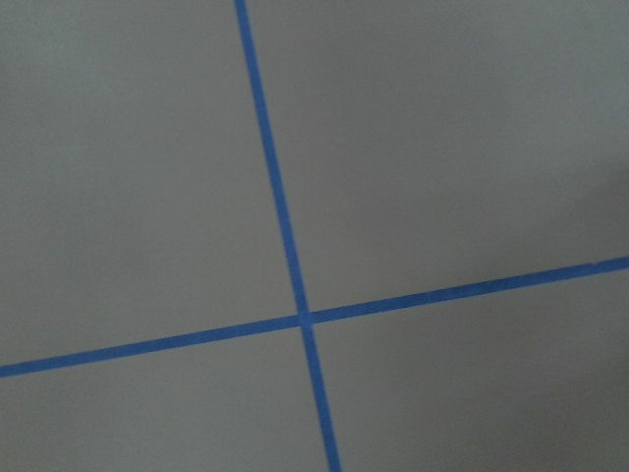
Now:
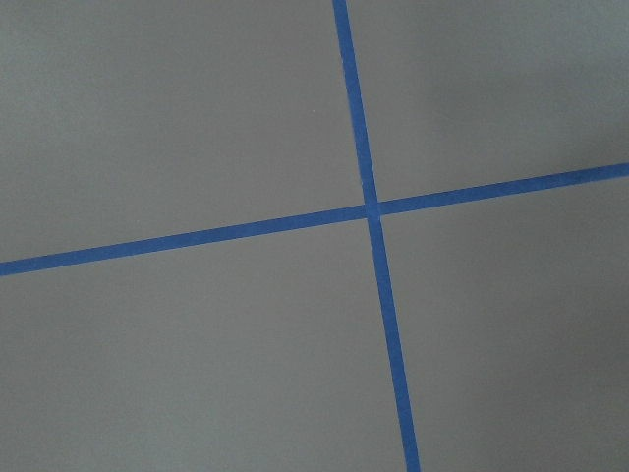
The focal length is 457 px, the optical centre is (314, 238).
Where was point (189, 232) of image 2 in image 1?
[146, 340]
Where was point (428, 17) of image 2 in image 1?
[347, 153]
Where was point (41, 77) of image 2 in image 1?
[26, 210]
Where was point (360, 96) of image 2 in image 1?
[291, 221]
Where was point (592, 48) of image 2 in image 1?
[490, 175]
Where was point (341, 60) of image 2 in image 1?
[275, 191]
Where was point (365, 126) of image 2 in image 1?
[295, 246]
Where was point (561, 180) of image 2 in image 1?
[468, 291]
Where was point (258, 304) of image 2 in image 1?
[206, 404]
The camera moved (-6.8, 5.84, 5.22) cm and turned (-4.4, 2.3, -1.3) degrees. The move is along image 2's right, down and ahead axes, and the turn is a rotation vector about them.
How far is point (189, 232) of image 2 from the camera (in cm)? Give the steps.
Match in image 1: (146, 340)
Lens distortion: small
Without the rotation = (146, 340) rotated by (4.4, -2.3, 1.3) degrees = (125, 301)
Shift in y = 301 − 232 = 69 px
Pixels from centre = 301 − 238 = 63 px
Depth = (focal length × move down − pixels from centre × move ahead) ÷ shift = (457 × 5.84 − 63 × 5.22) ÷ 69 = (2668.88 − 328.86) ÷ 69 = 2340.02 ÷ 69 = 33.9 cm
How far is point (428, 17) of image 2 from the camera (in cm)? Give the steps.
Match in image 1: (347, 153)
Lens distortion: small
Without the rotation = (347, 153) rotated by (4.4, -2.3, 1.3) degrees = (331, 117)
Shift in y = 117 − 17 = 100 px
Pixels from centre = 117 − 238 = -121 px
Depth = (focal length × move down − pixels from centre × move ahead) ÷ shift = (457 × 5.84 − (-121) × 5.22) ÷ 100 = (2668.88 − (-631.62)) ÷ 100 = 3300.5 ÷ 100 = 33.0 cm
